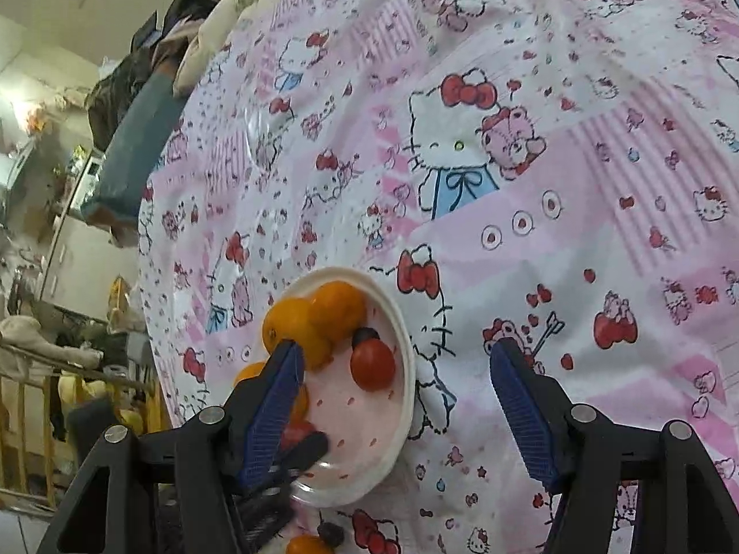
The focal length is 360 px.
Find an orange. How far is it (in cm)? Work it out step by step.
Pixel: (338, 303)
Opposite edges: (316, 327), (360, 290)
Size in the image = sqrt((360 - 316)**2 + (327 - 290)**2) = 57 px
Physical size ~ 4.4 cm
Depth = focal length * physical size / size in the image = 360 * 4.4 / 57 = 27.8 cm
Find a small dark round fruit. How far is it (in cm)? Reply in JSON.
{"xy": [363, 332], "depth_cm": 26.3}
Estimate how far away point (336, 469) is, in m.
0.24
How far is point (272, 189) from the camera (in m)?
0.39
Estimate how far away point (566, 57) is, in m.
0.20
